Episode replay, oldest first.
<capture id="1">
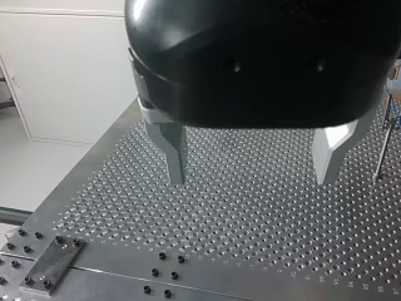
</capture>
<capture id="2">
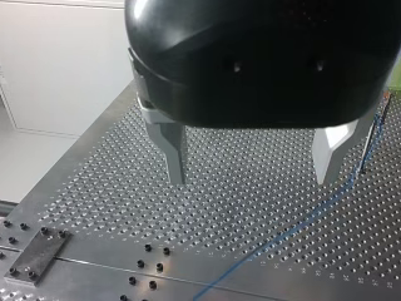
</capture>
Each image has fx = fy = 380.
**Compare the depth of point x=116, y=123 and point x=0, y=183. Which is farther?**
point x=0, y=183

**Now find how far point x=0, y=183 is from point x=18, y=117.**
1.4 ft

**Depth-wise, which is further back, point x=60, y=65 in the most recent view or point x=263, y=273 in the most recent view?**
point x=60, y=65 in the most recent view

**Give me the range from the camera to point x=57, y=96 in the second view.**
6.4 ft

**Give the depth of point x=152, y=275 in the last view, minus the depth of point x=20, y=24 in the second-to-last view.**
-4.0 ft

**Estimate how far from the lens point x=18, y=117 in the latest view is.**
6.9 ft

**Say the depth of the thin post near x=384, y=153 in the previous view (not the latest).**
2.2 ft

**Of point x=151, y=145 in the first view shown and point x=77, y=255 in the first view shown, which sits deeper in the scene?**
point x=151, y=145 in the first view shown

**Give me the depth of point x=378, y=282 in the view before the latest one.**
1.7 ft

